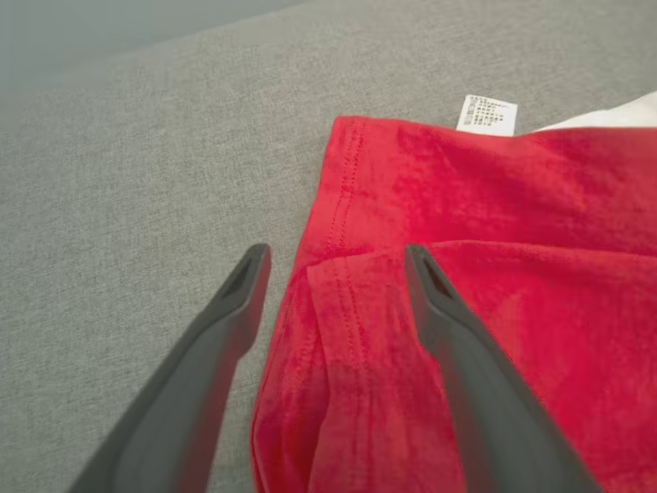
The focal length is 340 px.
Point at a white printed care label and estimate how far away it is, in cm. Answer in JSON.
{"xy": [488, 114], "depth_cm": 16.6}
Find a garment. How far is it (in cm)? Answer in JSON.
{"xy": [589, 230], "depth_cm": 13.1}
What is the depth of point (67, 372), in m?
0.152
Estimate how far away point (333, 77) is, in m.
0.213
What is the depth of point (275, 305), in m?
0.156
